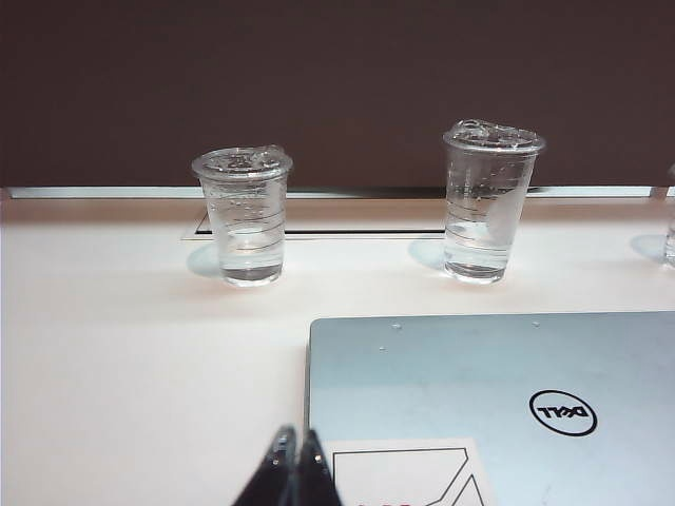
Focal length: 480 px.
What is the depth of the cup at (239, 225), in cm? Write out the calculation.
Real span ≈ 14.0 cm
Edges: (238, 286), (242, 148)
Apparent span = sqrt((242 - 238)^2 + (286 - 148)^2) = 138 px
Distance from the camera = focal length * real span / apparent span = 480 * 14.0 / 138 = 48.7 cm
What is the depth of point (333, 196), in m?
0.740
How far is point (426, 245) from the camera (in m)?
0.587
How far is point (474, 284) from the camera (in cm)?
50.0
